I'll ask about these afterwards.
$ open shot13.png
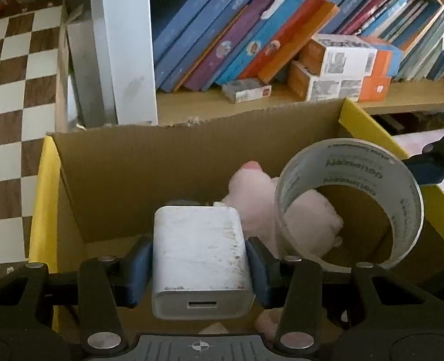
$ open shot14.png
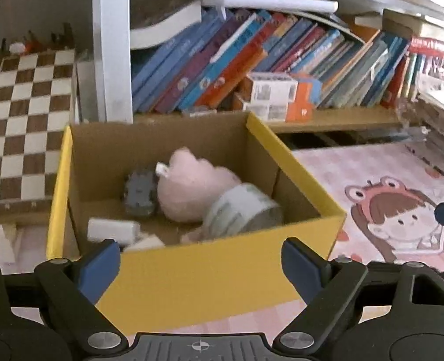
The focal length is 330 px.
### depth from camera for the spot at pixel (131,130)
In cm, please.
37.5

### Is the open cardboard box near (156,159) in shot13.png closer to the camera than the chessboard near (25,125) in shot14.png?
Yes

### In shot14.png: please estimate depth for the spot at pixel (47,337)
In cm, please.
5.7

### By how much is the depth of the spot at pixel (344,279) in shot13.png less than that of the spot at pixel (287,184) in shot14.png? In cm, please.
25.8

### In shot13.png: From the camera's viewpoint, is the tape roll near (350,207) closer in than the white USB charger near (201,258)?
No

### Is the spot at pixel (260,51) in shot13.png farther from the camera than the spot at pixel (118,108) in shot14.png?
No

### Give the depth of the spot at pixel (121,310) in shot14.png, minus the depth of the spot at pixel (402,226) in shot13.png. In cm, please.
7.3

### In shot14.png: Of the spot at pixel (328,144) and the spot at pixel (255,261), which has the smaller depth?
spot at pixel (255,261)

